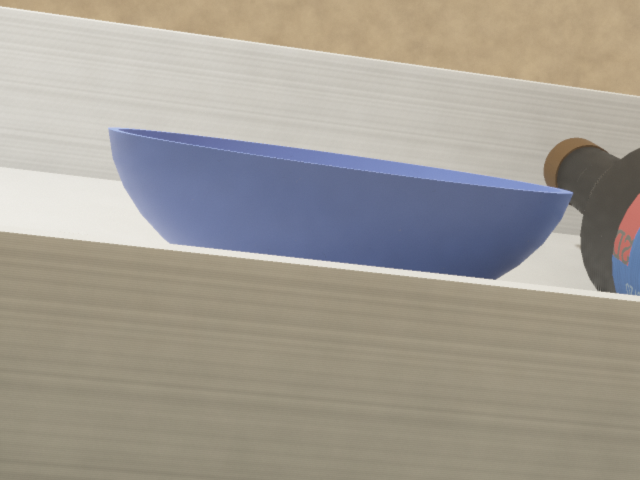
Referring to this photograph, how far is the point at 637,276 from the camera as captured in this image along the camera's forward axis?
0.605 meters

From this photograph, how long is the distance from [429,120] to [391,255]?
0.364m

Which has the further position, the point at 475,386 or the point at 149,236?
the point at 149,236

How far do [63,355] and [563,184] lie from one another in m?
0.416

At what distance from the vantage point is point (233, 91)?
30.27 inches

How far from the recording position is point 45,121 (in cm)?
75.6

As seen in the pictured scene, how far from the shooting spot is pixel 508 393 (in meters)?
0.398

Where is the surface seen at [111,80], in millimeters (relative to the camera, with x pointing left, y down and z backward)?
(95, -73, -757)

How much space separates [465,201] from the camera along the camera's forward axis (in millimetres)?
429

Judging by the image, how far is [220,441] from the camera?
38.7 cm

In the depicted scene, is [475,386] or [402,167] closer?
[475,386]

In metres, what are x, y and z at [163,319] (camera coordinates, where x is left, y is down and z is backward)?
(0.036, 0.018, -0.377)

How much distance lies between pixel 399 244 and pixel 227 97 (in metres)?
0.351

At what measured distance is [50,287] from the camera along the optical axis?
0.370 m

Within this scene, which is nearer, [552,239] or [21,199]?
[21,199]

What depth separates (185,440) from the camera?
1.264 ft

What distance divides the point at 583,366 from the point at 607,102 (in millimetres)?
424
